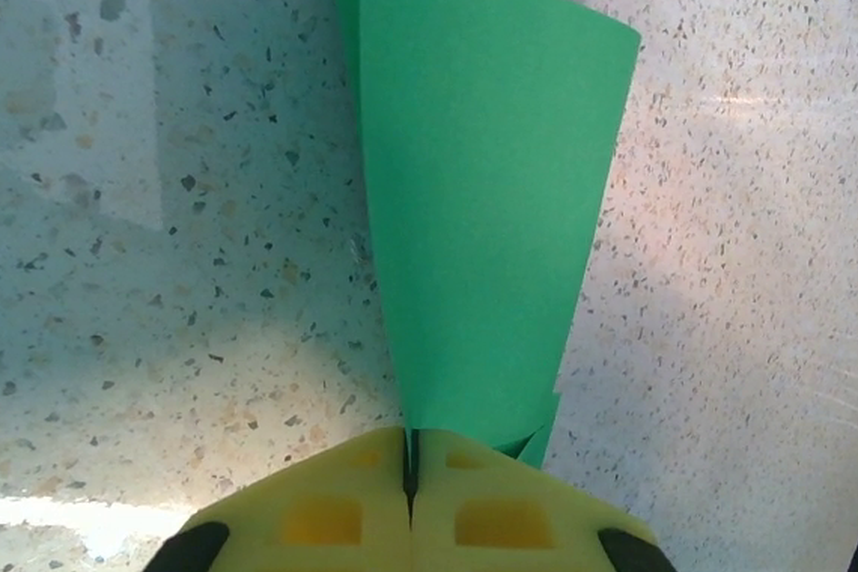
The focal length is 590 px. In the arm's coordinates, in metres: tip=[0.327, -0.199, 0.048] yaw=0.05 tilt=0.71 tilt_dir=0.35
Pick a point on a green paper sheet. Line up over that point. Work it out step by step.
Green paper sheet: at (489, 83)
Spot straight below the gripper: (297, 370)
Gap right in the image ≈ 0.047 m
Gap up in the image ≈ 0.057 m
Image right, in the arm's axes = (cos(yaw), sin(yaw)) = (cos(0.05), sin(0.05)) = (0.999, 0.050)
Image up, in the arm's axes = (-sin(yaw), cos(yaw)) = (-0.050, 0.999)
Move = gap right · image right + gap up · image up = 0.047 · (0.999, 0.050) + 0.057 · (-0.050, 0.999) = (0.044, 0.059) m
Target = tip + move = (0.327, -0.199) + (0.044, 0.059) = (0.371, -0.140) m
Length of the move = √(0.044² + 0.059²) = 0.074 m
Lined up already (within 0.02 m)? 0.074 ≥ 0.02, so no
